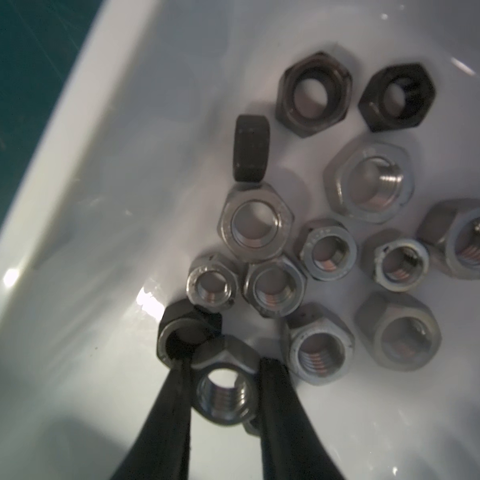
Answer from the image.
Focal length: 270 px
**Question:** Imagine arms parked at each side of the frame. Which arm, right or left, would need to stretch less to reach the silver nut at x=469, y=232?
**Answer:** right

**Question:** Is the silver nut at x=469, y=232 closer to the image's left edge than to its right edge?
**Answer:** no

